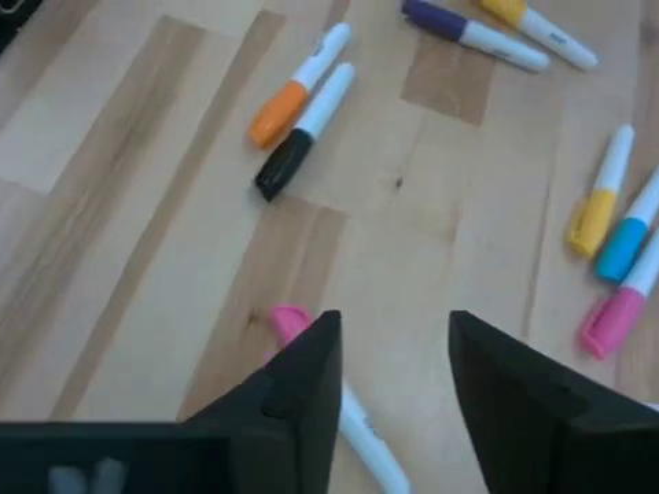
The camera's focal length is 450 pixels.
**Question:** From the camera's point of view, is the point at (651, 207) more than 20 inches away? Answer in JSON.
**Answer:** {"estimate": false}

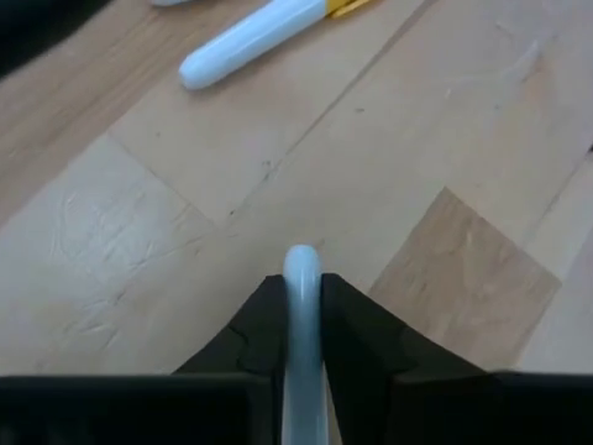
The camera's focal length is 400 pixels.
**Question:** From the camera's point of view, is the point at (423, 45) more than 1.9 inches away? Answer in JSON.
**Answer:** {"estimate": true}

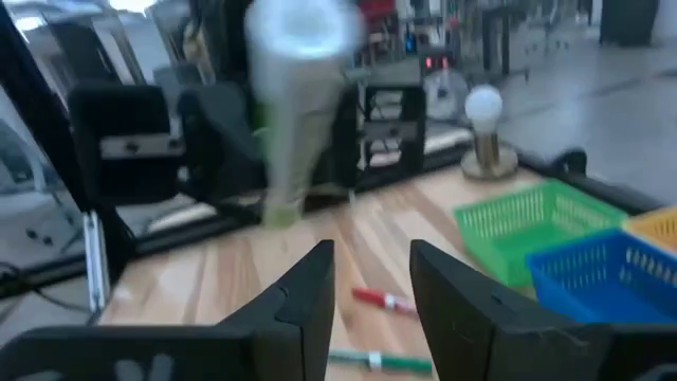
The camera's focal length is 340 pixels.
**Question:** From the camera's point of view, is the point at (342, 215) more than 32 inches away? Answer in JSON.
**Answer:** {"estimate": false}

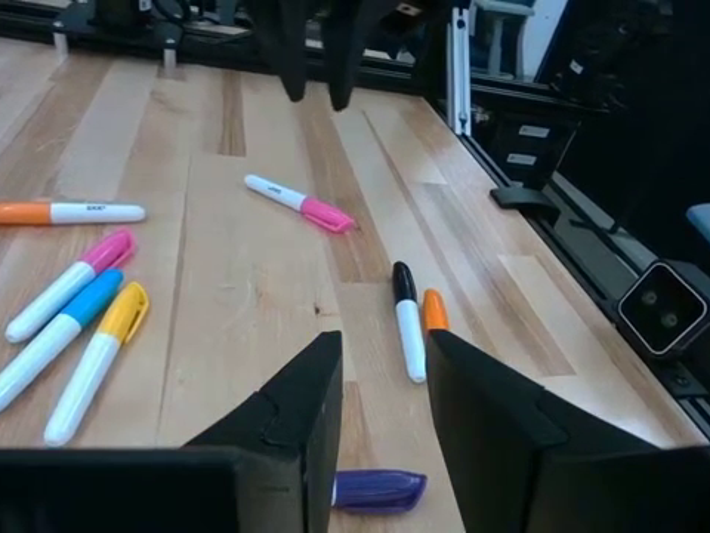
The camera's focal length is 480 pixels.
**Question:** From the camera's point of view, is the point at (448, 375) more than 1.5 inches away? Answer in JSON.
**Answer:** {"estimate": true}

